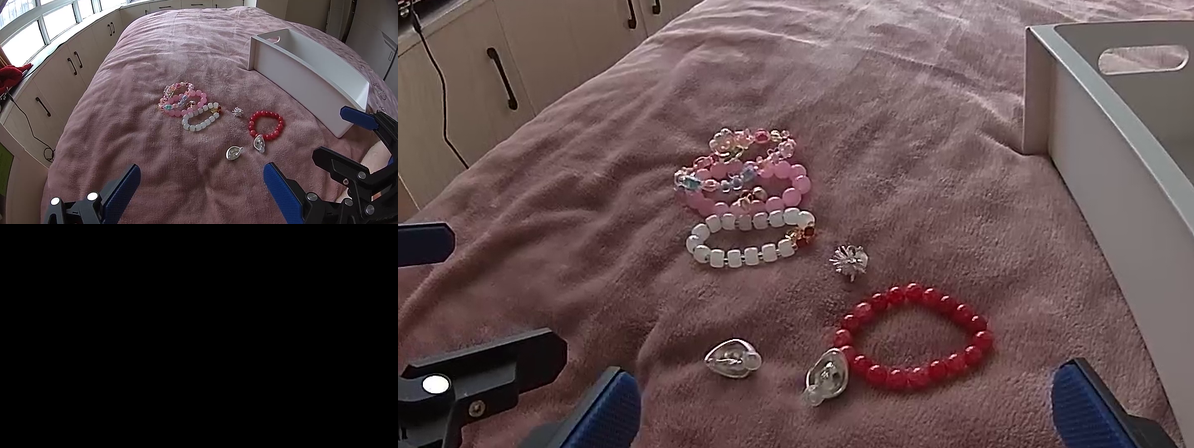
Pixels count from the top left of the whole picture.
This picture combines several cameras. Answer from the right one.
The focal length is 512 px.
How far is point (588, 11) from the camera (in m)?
0.885
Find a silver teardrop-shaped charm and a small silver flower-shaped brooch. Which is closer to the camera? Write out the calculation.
Silver teardrop-shaped charm: pixel (826, 376), depth ≈ 22.9 cm
Small silver flower-shaped brooch: pixel (850, 257), depth ≈ 27.9 cm
Comparison: 22.9 < 27.9
Closer to the camera: silver teardrop-shaped charm
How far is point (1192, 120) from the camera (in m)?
0.327
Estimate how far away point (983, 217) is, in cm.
29.7
